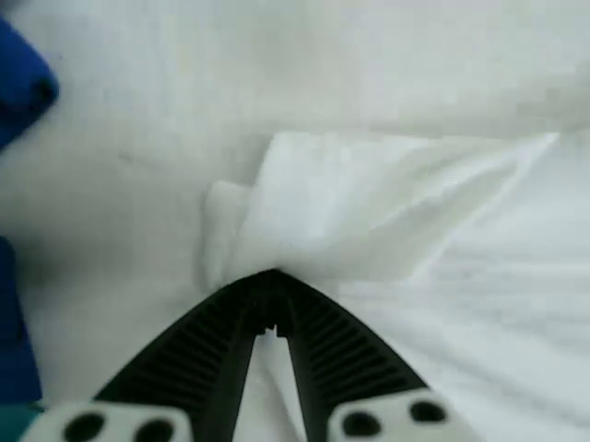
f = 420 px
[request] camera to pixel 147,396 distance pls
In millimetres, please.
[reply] 81
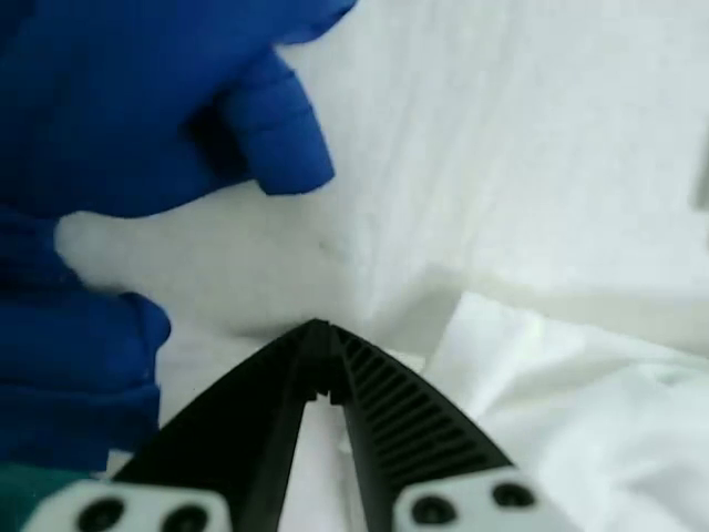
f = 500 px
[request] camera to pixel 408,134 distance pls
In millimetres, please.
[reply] 100
